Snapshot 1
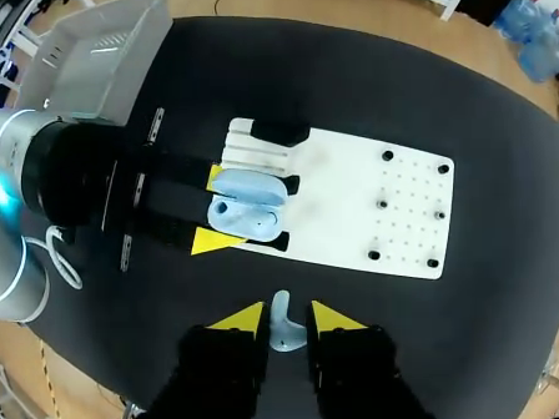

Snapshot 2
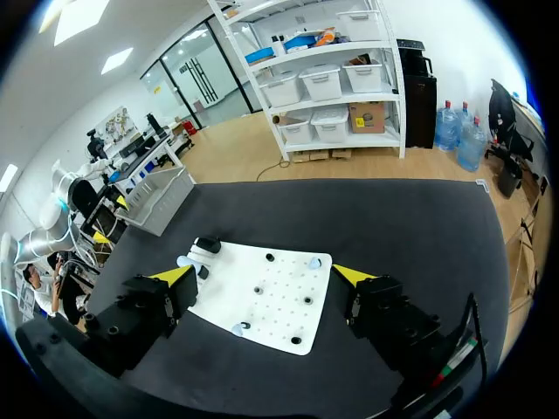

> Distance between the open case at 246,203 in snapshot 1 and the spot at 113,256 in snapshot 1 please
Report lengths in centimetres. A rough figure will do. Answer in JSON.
{"value_cm": 28}
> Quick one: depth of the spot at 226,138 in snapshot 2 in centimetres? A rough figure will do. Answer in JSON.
{"value_cm": 296}
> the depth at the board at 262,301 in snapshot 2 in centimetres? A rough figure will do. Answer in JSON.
{"value_cm": 25}
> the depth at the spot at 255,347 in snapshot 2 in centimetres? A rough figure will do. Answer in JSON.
{"value_cm": 21}
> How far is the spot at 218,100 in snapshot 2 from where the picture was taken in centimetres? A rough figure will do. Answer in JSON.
{"value_cm": 342}
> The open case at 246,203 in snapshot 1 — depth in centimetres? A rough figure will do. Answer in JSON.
{"value_cm": 17}
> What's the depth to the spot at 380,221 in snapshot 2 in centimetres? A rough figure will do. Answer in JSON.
{"value_cm": 27}
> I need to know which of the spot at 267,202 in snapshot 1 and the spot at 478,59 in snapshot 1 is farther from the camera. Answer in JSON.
{"value": "spot at 478,59 in snapshot 1"}
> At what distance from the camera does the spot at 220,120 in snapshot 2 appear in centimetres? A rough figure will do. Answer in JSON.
{"value_cm": 382}
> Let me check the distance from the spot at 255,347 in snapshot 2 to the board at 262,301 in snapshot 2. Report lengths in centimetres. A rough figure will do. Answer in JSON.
{"value_cm": 8}
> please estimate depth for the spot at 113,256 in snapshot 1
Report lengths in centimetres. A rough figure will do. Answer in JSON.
{"value_cm": 33}
